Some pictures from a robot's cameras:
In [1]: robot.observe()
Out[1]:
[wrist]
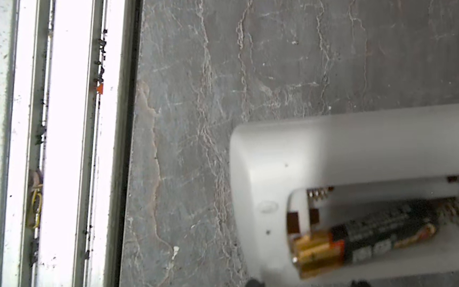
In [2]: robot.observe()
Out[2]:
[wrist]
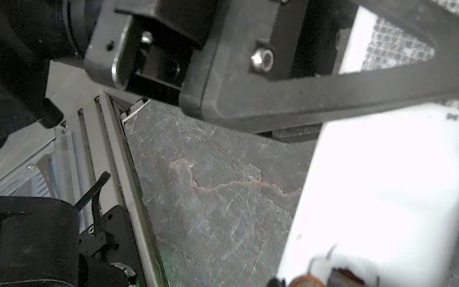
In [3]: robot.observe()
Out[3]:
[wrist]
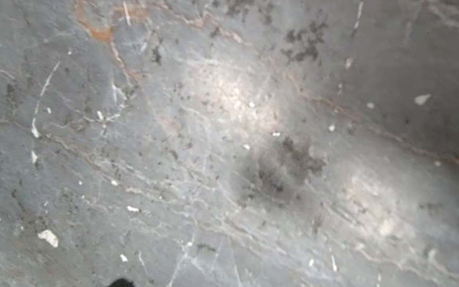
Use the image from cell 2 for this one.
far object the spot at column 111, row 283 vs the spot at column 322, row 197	The spot at column 111, row 283.
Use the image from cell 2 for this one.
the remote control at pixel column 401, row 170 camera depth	4 inches.
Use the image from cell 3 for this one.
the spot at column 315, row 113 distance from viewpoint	4 inches.
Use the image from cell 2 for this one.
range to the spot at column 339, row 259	4 inches.
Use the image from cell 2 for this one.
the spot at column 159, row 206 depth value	17 inches.
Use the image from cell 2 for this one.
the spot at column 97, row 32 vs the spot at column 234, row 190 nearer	The spot at column 97, row 32.
